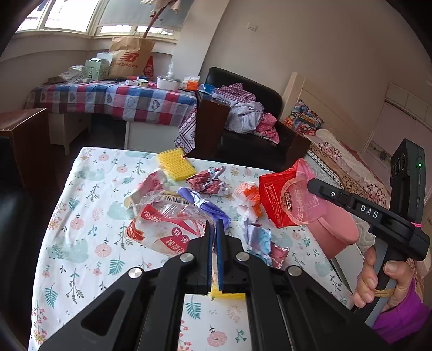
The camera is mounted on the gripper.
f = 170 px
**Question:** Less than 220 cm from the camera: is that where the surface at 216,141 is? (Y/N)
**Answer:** Y.

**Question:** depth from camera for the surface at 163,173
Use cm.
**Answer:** About 26.9 cm.

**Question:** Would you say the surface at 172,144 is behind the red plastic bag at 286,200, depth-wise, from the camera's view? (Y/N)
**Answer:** Y.

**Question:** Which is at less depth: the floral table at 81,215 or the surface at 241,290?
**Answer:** The surface at 241,290.

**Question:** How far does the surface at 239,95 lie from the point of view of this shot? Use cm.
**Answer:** About 129.1 cm.

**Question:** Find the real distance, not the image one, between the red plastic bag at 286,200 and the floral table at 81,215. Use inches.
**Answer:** About 11.8 in.

